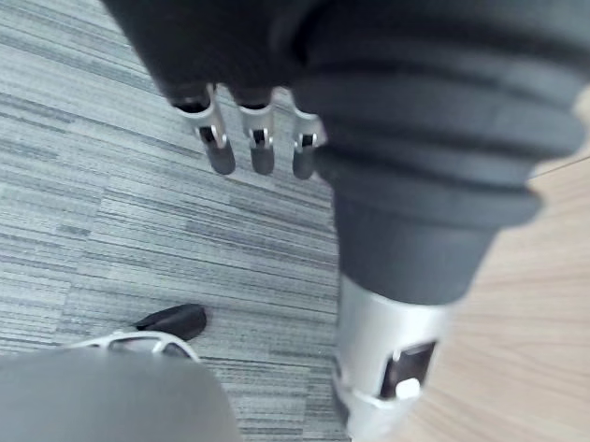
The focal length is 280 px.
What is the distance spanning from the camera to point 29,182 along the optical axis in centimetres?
52.6

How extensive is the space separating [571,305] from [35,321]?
0.78m

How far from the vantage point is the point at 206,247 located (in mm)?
598

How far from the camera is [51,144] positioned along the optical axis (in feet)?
1.81

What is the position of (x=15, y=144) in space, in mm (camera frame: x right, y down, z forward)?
(-510, -139, 533)

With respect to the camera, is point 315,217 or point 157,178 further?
point 315,217

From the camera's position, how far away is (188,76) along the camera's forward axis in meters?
0.07

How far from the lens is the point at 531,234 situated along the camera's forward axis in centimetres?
39.3

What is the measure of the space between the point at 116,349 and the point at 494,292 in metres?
0.53

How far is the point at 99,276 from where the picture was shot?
0.52m

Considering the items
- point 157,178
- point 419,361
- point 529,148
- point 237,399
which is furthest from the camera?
point 157,178

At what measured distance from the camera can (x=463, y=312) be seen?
539 mm

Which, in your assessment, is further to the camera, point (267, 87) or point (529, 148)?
point (267, 87)

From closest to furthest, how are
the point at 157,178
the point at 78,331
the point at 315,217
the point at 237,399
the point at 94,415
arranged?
1. the point at 94,415
2. the point at 78,331
3. the point at 237,399
4. the point at 157,178
5. the point at 315,217

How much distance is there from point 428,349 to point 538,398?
45.4 centimetres

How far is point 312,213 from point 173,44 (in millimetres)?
644

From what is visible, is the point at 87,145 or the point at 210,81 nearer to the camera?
the point at 210,81

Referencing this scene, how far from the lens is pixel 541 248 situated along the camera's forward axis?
373 millimetres

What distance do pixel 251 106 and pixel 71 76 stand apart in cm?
68.5

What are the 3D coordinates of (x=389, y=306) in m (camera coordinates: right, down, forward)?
(0.021, 0.018, 0.060)

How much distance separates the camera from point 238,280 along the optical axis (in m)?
0.60

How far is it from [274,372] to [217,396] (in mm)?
461

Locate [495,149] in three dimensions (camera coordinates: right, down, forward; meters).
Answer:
(0.029, -0.010, 0.040)
